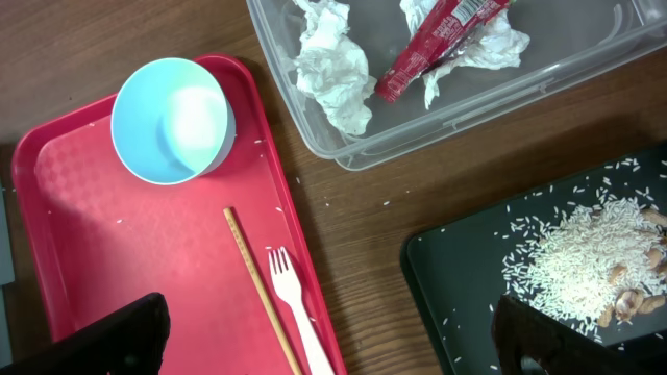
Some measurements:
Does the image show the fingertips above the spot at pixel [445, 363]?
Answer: Yes.
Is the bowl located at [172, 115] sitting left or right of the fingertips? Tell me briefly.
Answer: Confirmed: left.
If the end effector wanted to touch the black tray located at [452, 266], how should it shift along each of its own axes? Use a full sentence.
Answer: Move 113 millimeters to the right, 127 millimeters down and 184 millimeters forward.
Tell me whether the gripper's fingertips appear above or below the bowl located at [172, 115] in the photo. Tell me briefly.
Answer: The gripper's fingertips appear below the bowl located at [172, 115] in the photo.
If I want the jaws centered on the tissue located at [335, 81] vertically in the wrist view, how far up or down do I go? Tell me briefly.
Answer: Move 32 millimeters up.
